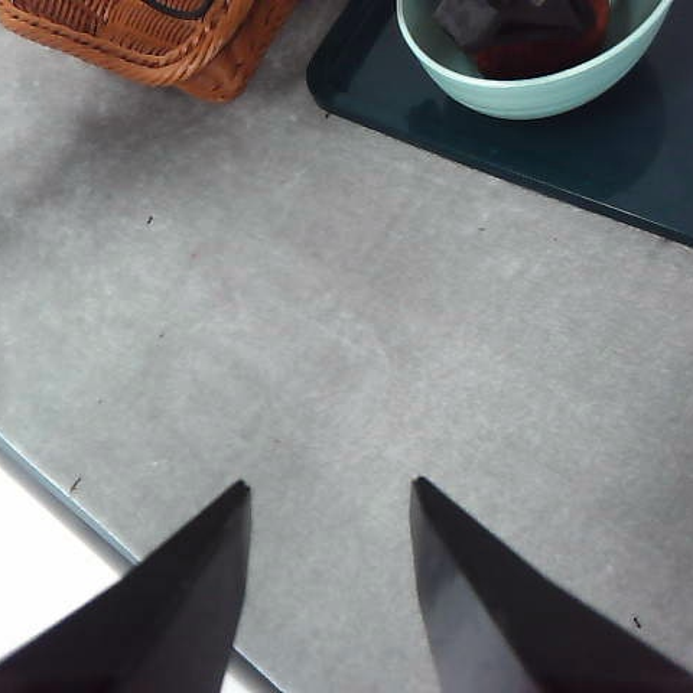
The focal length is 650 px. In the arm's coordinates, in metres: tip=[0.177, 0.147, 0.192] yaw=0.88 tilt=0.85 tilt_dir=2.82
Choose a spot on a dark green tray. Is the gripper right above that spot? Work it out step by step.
Dark green tray: at (670, 155)
Going straight down, the gripper lands at: (484, 568)
Offset right in the picture ≈ 0.099 m
Offset up in the picture ≈ 0.174 m
Picture right, in the arm's axes = (cos(yaw), sin(yaw)) = (cos(0.88), sin(0.88)) = (0.637, 0.771)
Picture up, in the arm's axes = (-sin(yaw), cos(yaw)) = (-0.771, 0.637)
Move = offset right · picture right + offset up · picture up = 0.099 · (0.637, 0.771) + 0.174 · (-0.771, 0.637) = (-0.071, 0.187) m
Goal = tip + move = (0.177, 0.147) + (-0.071, 0.187) = (0.106, 0.334) m
Length of the move = √((-0.071)² + 0.187²) = 0.200 m
Lined up (within 0.02 m)? 0.200 ≥ 0.02, so no
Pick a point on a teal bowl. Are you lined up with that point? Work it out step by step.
Teal bowl: at (520, 100)
Going straight down, the gripper lands at: (484, 568)
Offset right in the picture ≈ 0.040 m
Offset up in the picture ≈ 0.182 m
Picture right, in the arm's axes = (cos(yaw), sin(yaw)) = (cos(0.88), sin(0.88)) = (0.637, 0.771)
Picture up, in the arm's axes = (-sin(yaw), cos(yaw)) = (-0.771, 0.637)
Move = offset right · picture right + offset up · picture up = 0.040 · (0.637, 0.771) + 0.182 · (-0.771, 0.637) = (-0.115, 0.147) m
Goal = tip + move = (0.177, 0.147) + (-0.115, 0.147) = (0.062, 0.294) m
Length of the move = √((-0.115)² + 0.147²) = 0.187 m
Lined up (within 0.02 m)? 0.187 ≥ 0.02, so no
